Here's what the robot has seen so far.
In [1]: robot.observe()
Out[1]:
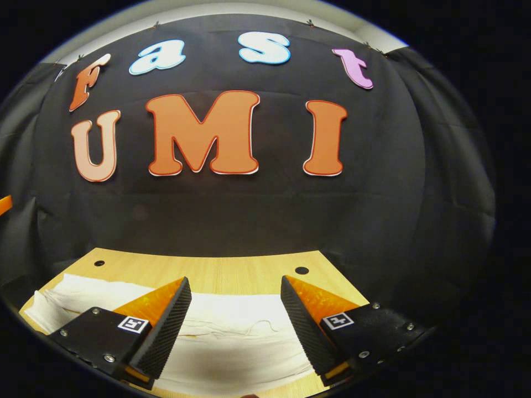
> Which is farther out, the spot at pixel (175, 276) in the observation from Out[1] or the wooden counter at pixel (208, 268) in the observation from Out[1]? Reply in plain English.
It would be the wooden counter at pixel (208, 268) in the observation from Out[1].
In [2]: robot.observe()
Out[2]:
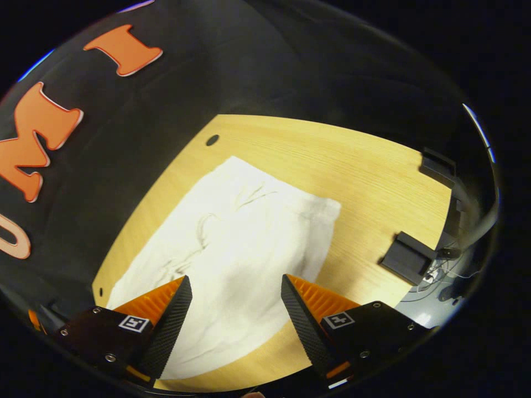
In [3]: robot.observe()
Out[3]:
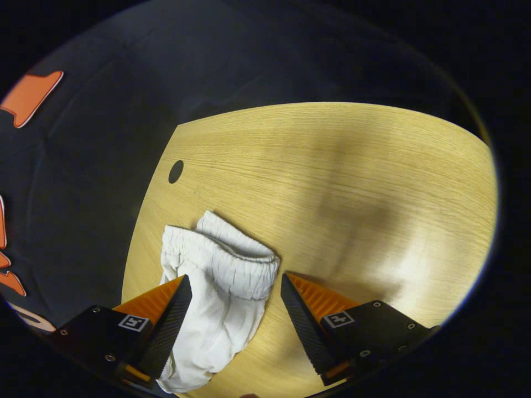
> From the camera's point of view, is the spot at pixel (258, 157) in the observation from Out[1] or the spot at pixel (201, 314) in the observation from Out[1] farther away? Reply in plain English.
That would be the spot at pixel (258, 157) in the observation from Out[1].
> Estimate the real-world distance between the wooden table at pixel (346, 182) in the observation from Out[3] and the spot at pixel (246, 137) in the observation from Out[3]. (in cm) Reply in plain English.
17.0 centimeters
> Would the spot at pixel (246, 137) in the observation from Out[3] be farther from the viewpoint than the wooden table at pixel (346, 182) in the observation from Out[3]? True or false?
true
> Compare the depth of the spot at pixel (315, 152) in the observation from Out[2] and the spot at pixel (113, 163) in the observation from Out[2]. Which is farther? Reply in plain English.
The spot at pixel (113, 163) in the observation from Out[2], I'd say.
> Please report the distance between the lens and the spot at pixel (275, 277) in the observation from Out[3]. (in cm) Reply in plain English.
It's roughly 15.7 centimeters from the lens.
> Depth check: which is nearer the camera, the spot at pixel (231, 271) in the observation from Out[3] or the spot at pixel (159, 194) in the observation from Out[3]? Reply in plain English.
The spot at pixel (231, 271) in the observation from Out[3] is closer.
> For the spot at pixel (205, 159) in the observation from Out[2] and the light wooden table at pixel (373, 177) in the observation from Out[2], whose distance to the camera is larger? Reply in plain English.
Looks like the spot at pixel (205, 159) in the observation from Out[2].
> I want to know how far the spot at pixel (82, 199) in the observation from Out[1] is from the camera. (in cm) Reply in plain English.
Estimated at 45.2 centimeters.
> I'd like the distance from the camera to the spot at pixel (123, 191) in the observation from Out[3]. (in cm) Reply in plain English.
35.2 centimeters from the camera.
